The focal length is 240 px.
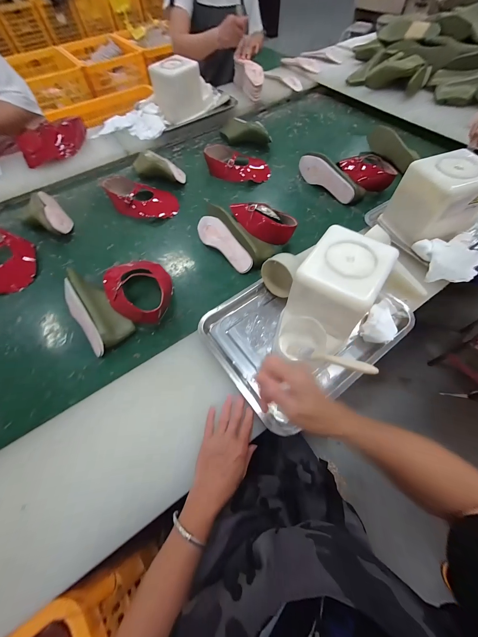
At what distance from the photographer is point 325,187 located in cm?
82.3

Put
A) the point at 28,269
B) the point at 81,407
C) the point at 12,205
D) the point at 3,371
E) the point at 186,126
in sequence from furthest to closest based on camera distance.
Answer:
the point at 186,126 → the point at 12,205 → the point at 28,269 → the point at 3,371 → the point at 81,407

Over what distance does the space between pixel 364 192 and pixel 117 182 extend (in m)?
0.814

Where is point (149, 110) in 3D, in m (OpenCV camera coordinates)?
(-0.382, -0.892, 1.009)

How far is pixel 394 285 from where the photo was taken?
0.553 metres

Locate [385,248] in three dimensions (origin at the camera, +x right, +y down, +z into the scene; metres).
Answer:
(0.253, -0.121, 0.406)

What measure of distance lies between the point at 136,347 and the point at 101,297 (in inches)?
5.95

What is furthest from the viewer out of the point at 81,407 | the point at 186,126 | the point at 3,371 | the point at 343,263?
the point at 186,126

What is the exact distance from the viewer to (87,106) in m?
1.338

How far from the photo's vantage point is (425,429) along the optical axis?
4.032ft

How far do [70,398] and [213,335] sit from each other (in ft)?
1.108

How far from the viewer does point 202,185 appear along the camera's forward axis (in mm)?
877

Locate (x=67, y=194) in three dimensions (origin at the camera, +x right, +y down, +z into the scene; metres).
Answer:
(-0.635, -0.458, 0.872)

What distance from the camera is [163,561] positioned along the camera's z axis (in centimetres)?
30.8

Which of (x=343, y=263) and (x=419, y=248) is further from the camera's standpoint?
(x=419, y=248)

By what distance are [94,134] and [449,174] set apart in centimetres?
122.7

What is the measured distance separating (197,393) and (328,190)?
790mm

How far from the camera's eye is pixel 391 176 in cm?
73.7

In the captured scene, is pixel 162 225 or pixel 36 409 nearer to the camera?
pixel 36 409

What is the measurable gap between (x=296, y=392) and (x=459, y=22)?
6.206 ft

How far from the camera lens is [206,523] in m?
0.331

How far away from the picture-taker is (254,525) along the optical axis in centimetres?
39.4

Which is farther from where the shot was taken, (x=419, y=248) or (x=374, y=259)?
(x=419, y=248)
